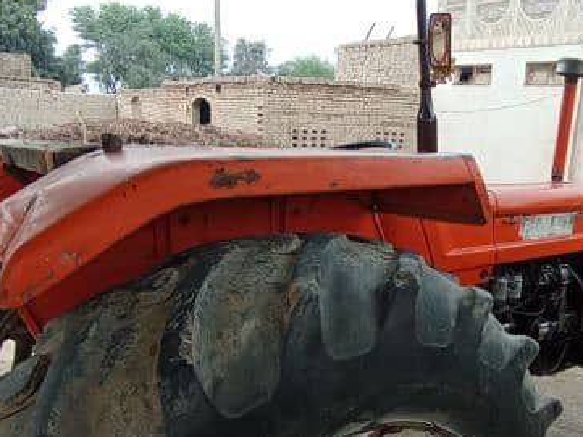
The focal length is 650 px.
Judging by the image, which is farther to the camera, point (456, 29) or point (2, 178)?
point (456, 29)

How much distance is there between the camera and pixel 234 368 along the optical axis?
926 mm

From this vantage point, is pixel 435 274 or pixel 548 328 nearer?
pixel 435 274

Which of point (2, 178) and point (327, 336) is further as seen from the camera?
point (2, 178)

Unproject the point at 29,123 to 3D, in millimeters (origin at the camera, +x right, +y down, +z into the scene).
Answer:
(-6872, -2480, 18361)

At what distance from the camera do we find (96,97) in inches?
792

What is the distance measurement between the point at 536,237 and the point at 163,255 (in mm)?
1630

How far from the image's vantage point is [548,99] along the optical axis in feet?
40.0

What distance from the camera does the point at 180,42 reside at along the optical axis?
4336 centimetres

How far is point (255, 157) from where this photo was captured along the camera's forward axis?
1.14 meters

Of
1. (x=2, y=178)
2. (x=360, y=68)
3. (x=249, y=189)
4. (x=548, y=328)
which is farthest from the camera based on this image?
(x=360, y=68)

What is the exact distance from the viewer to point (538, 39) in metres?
12.3

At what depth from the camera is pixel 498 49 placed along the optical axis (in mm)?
13046

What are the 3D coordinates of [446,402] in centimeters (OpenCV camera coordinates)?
(28, 34, 114)

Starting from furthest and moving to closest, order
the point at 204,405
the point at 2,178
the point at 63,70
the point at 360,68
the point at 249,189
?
the point at 63,70 > the point at 360,68 > the point at 2,178 > the point at 249,189 > the point at 204,405

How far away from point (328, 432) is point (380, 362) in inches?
5.5

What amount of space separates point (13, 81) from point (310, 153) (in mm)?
20911

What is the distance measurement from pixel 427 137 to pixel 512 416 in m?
1.15

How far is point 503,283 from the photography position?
2284 mm

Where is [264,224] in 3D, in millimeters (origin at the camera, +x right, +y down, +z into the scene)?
(-51, 16, 1335)

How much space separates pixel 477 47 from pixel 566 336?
38.8 ft

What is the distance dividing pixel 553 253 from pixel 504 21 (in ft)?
38.5

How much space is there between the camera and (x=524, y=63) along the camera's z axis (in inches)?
495
